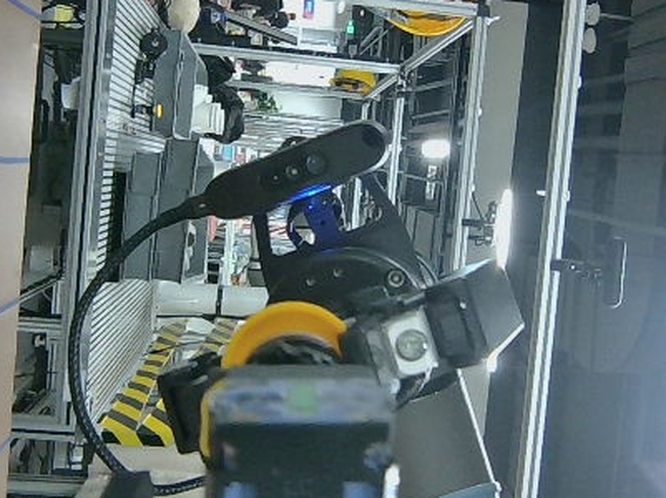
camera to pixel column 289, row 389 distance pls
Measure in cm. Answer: 23.5 centimetres.
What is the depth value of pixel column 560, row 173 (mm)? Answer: 1310 millimetres.
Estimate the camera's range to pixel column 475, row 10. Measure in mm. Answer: 1867 millimetres.
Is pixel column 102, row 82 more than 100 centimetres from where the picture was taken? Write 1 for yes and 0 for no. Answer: 1
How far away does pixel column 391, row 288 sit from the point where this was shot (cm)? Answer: 34.4 centimetres.
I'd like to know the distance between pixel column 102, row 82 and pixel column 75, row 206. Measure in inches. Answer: 11.8 inches.
